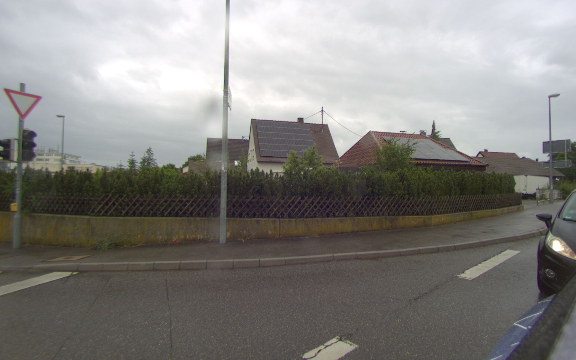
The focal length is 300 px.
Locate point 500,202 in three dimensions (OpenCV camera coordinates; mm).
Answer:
(8981, 1020, 12382)

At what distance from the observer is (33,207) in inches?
343

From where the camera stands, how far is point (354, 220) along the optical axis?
845cm

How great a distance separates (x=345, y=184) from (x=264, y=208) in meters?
2.59

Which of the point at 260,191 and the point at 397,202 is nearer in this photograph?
the point at 260,191

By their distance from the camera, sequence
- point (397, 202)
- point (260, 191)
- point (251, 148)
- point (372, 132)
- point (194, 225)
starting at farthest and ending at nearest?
point (251, 148)
point (372, 132)
point (397, 202)
point (260, 191)
point (194, 225)

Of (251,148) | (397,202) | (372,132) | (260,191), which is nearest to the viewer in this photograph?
(260,191)

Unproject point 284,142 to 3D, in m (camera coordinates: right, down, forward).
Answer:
(0.08, -3.50, 32.24)

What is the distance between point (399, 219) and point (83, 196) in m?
8.95

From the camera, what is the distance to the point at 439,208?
406 inches

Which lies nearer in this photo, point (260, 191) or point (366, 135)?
point (260, 191)

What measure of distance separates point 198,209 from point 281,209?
7.22 feet

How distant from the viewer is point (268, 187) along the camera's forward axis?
809 cm

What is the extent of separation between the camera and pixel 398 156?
46.1ft

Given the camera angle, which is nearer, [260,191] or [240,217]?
[240,217]

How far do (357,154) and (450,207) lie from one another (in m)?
12.3

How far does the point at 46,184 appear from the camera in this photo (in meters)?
8.80

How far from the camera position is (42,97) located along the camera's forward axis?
8400 millimetres

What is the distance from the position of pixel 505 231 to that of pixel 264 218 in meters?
6.57

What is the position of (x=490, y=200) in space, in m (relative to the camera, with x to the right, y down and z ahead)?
(8.32, 0.92, 11.97)

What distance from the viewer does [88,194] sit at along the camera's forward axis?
8.21 meters

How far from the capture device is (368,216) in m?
8.58

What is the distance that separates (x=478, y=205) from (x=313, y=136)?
2371cm
